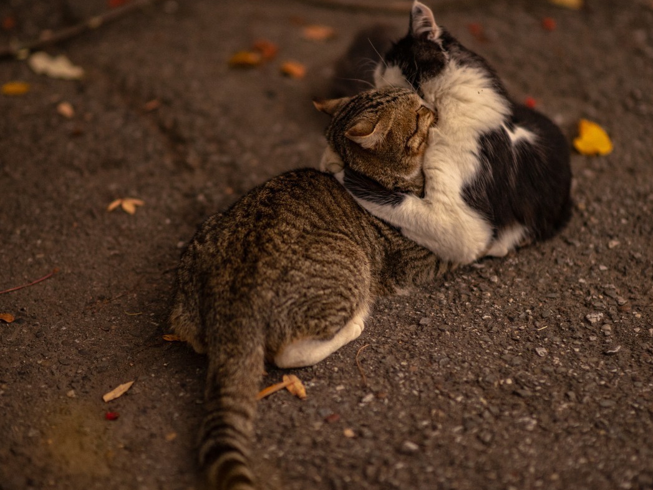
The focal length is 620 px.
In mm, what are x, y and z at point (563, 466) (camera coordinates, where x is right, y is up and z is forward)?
(976, -912, 2507)

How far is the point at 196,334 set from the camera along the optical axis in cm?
287

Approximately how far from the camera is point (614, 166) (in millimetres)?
4239

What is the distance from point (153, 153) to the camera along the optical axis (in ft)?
14.6

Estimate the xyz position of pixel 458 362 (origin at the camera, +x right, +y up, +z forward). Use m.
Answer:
(0.64, -0.58, 2.99)

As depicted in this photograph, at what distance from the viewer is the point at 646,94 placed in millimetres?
4789

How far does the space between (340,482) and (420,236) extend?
1.34 meters

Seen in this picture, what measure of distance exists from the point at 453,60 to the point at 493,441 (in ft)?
6.42

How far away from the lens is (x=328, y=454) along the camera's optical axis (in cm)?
261

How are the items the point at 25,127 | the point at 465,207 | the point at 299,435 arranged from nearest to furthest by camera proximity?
1. the point at 299,435
2. the point at 465,207
3. the point at 25,127

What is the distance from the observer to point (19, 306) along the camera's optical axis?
11.2 ft

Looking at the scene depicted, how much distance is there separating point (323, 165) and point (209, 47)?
2.41 metres

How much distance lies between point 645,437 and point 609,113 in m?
2.87

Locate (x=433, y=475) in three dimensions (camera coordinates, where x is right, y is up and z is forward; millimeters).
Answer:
(438, -940, 2500)

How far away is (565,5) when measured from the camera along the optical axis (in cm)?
571

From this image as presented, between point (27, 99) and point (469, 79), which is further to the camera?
point (27, 99)

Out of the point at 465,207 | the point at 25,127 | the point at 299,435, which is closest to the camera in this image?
the point at 299,435

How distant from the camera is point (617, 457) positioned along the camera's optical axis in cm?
253

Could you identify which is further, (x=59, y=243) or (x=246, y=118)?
(x=246, y=118)

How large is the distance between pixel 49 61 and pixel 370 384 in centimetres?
400

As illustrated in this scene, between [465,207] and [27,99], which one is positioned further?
[27,99]

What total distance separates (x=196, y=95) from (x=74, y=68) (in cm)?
111

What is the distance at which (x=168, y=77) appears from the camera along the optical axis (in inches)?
197
